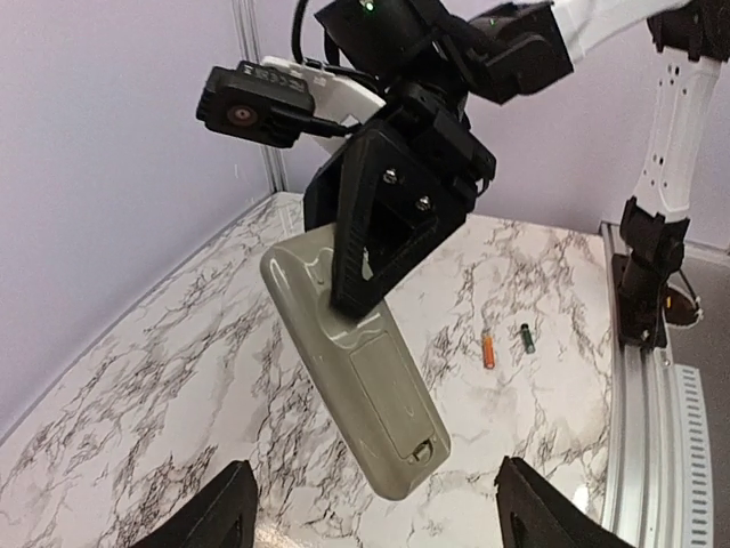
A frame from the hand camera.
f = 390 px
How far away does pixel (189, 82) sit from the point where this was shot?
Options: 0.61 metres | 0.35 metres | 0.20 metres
0.61 metres

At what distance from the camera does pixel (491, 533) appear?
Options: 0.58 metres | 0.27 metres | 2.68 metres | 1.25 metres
0.27 metres

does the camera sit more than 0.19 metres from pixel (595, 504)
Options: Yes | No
Yes

